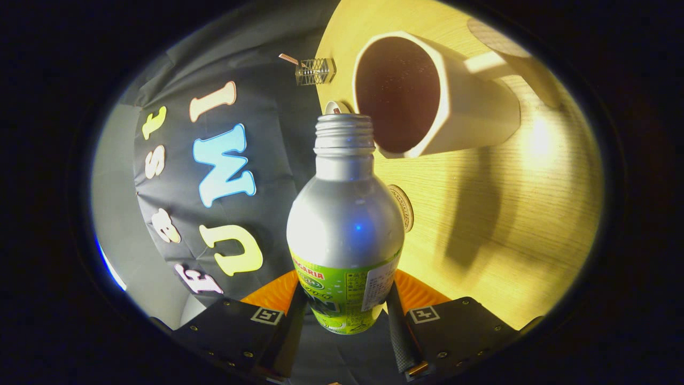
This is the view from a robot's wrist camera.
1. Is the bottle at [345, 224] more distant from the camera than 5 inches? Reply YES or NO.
NO.
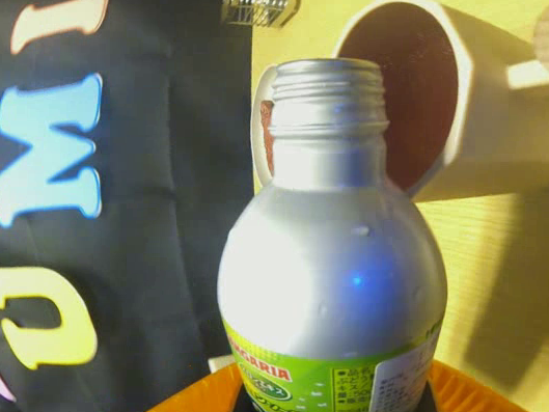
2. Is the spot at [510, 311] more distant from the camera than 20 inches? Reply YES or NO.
NO.
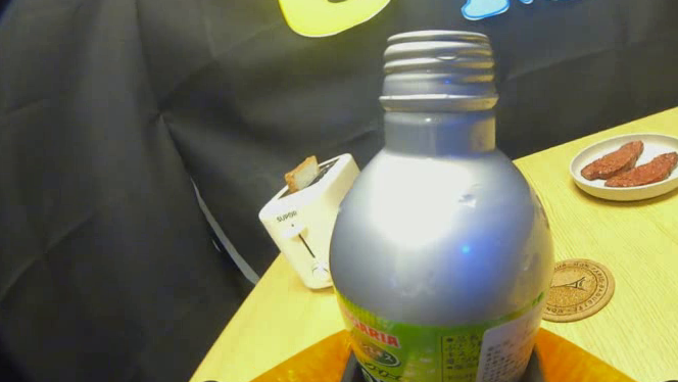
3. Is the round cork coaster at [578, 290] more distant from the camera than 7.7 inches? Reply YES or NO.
YES.
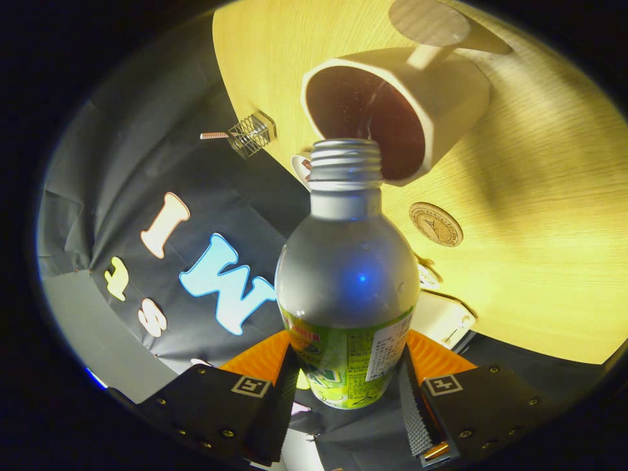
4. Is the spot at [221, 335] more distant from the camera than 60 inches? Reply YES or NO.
NO.
